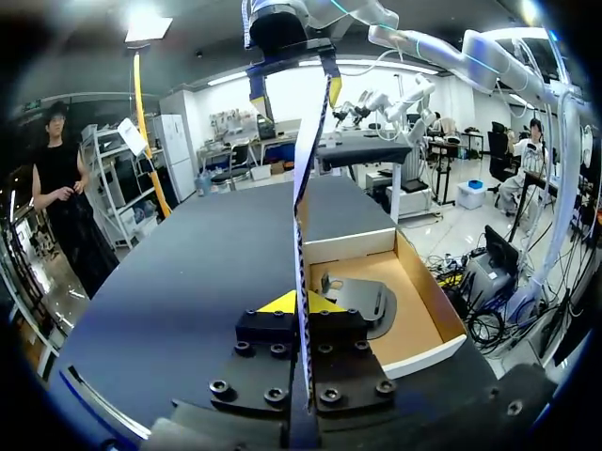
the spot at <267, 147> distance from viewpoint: 4278 mm
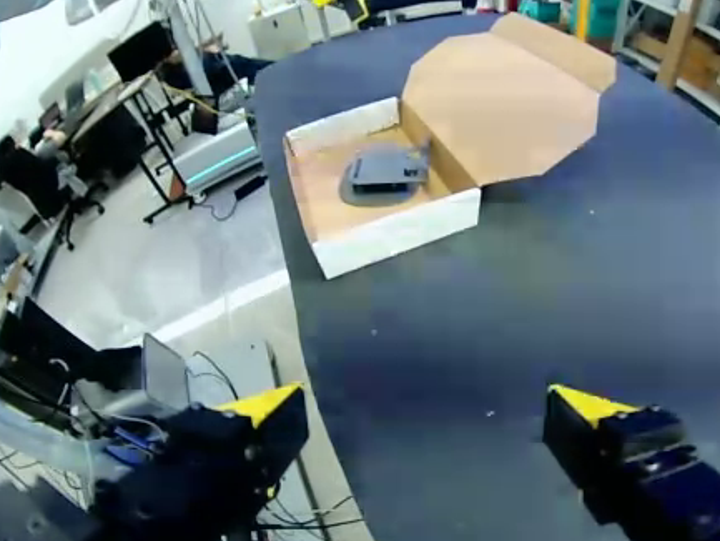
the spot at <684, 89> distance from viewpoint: 1425 mm
